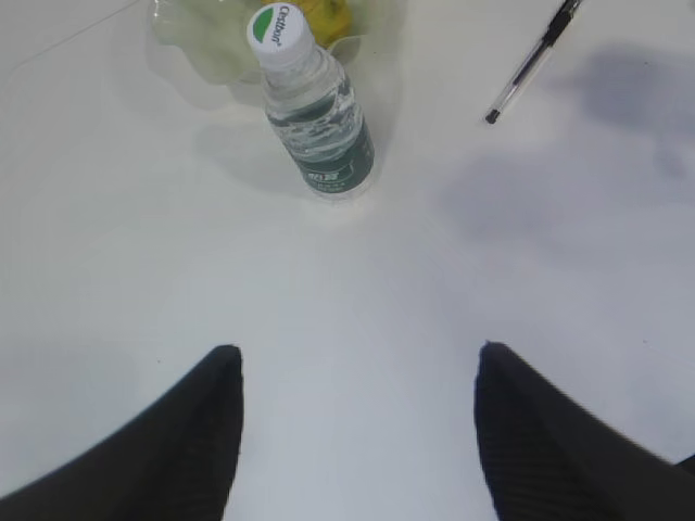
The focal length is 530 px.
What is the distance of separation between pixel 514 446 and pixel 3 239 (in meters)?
0.518

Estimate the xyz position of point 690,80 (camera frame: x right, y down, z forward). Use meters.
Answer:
(0.261, -0.124, 0.412)

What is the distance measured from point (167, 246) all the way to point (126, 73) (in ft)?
0.621

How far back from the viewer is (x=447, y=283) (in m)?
0.397

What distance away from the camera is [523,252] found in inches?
15.53

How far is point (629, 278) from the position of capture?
0.376 m

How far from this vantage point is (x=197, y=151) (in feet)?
1.558

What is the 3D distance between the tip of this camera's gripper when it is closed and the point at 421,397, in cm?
27.2

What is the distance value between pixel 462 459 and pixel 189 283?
247mm

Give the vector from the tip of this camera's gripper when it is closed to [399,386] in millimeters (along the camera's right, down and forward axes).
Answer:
(34, 71, 261)

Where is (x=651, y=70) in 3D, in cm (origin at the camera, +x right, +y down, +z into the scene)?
(23.6, -13.5, 42.0)

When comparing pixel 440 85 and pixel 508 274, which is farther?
pixel 440 85

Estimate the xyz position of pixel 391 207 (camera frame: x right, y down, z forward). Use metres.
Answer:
(0.034, -0.028, 0.425)

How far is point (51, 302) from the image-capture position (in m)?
0.456

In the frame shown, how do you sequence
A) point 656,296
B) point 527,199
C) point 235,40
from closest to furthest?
point 656,296, point 527,199, point 235,40

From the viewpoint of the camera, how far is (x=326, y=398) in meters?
0.388

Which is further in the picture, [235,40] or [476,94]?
[235,40]

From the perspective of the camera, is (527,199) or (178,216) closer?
(527,199)

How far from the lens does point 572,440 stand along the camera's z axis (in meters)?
0.079

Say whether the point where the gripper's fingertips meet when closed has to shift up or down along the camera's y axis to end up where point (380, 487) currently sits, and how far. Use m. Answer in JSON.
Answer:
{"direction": "down", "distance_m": 0.134}

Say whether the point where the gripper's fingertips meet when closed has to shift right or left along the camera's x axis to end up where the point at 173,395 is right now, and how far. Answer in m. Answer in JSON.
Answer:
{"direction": "left", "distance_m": 0.033}

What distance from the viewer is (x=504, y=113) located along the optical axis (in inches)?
17.01

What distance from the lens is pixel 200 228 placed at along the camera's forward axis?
17.76 inches

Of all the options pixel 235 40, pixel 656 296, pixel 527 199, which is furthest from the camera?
pixel 235 40

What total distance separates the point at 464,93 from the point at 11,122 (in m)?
0.432

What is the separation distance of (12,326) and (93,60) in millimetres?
263

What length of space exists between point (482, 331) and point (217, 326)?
0.203 meters
